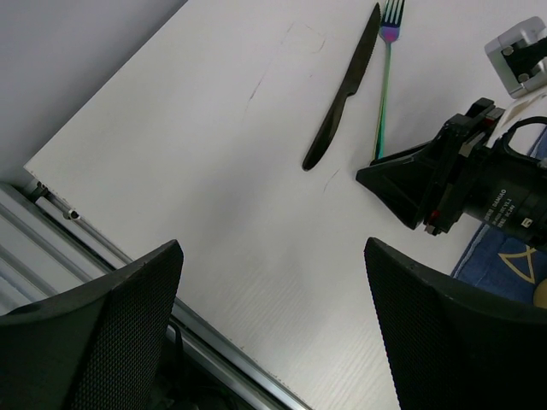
I'd like the distance from the camera to pixel <213, 235>.
Options: 33.6 cm | 8.1 cm | 4.0 cm | 16.5 cm
Answer: 33.6 cm
I'd like the distance from the camera to pixel <184, 355>.
Options: 64.0 cm | 262.9 cm | 31.6 cm | 129.7 cm
Answer: 31.6 cm
I'd like the distance from the camera to pixel <28, 225>.
Options: 32.6 cm | 21.3 cm | 13.9 cm | 49.9 cm
Answer: 32.6 cm
I'd like the distance from the camera to pixel <352, 157>.
Options: 16.3 cm | 77.4 cm | 168.3 cm | 35.6 cm
Answer: 35.6 cm
I'd like the distance from the camera to pixel <514, 96>.
Options: 6.1 cm | 11.4 cm | 3.3 cm | 21.1 cm
Answer: 21.1 cm
